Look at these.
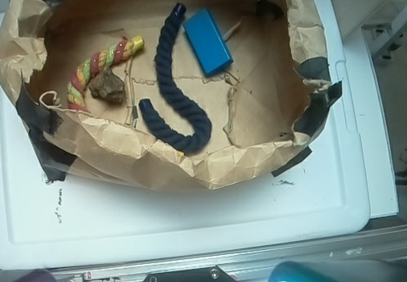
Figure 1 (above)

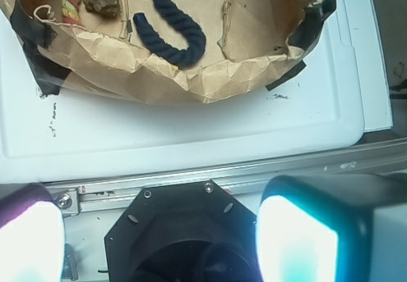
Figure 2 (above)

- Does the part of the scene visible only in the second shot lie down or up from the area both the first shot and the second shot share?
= down
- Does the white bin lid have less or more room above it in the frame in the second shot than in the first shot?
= less
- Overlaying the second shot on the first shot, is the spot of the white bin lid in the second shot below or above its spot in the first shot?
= above
